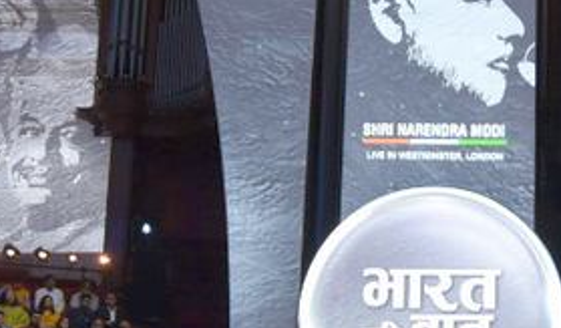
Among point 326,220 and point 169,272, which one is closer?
point 326,220

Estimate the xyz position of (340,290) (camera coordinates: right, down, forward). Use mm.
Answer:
(598, 1262, 13812)

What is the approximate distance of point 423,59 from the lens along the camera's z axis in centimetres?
1453

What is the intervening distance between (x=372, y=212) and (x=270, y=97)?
1.82 metres

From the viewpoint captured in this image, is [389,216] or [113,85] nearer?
[389,216]

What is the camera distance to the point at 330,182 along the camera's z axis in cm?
1439

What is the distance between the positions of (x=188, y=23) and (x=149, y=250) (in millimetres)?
2903

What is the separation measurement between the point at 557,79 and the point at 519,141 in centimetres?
83

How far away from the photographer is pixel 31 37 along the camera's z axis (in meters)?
18.9

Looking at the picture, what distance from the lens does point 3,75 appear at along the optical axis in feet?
61.8

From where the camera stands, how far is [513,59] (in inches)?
565

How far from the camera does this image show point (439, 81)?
14.4 metres

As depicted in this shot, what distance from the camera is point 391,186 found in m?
14.2

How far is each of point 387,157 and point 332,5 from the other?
1866mm

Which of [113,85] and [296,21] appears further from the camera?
[113,85]

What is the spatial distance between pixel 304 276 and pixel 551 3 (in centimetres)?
395

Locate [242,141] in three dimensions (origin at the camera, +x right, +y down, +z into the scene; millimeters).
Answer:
(-398, -232, 14836)

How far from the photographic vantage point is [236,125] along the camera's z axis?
14.9 meters

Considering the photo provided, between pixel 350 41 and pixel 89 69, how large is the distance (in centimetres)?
517

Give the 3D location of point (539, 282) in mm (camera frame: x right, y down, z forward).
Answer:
(2560, 1171, 13533)

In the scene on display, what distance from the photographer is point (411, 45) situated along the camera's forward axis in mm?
14605
